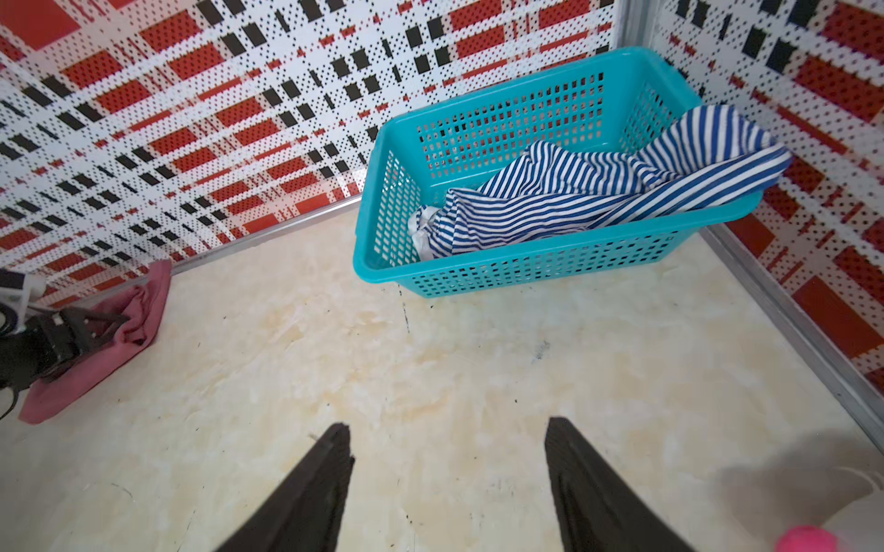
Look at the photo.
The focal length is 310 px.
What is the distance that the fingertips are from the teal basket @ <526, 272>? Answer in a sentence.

The Euclidean distance from the gripper fingertips to the teal basket @ <526, 272> is 25.8 cm.

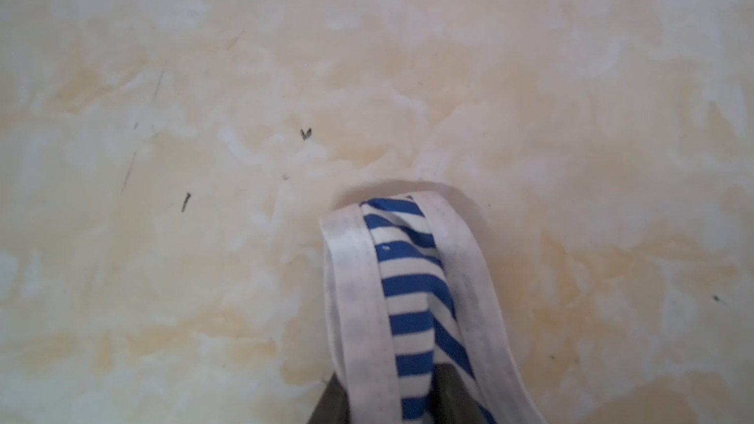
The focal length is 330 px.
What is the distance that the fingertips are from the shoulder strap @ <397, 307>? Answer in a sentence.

The Euclidean distance from the gripper fingertips to the shoulder strap @ <397, 307> is 2.9 cm.

